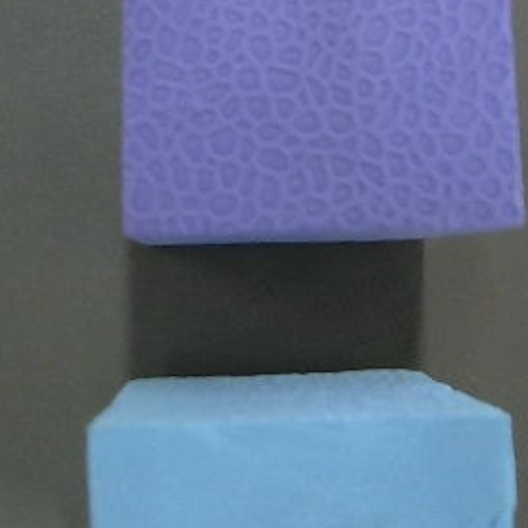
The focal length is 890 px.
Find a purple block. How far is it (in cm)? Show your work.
Position in the image: (321, 54)
Opposite edges: (124, 47), (512, 45)
Size in the image = sqrt((512 - 124)**2 + (47 - 45)**2) = 388 px
Physical size ~ 6.1 cm
Depth = focal length * physical size / size in the image = 890 * 6.1 / 388 = 14.0 cm
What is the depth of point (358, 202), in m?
0.136
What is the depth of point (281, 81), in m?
0.137
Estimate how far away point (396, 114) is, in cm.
13.7
